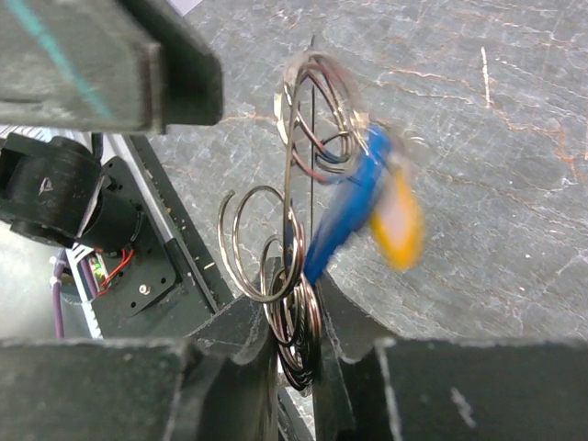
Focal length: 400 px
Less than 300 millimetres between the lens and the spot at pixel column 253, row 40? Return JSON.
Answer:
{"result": false}
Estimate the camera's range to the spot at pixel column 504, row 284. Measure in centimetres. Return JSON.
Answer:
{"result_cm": 29.7}
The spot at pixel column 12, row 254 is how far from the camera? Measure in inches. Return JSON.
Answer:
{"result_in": 19.8}
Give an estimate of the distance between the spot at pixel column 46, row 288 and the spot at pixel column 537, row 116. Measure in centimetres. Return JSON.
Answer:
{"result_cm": 53.9}
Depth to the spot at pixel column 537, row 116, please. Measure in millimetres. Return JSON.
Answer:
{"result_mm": 332}
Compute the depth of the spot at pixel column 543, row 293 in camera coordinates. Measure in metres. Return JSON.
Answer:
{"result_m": 0.286}
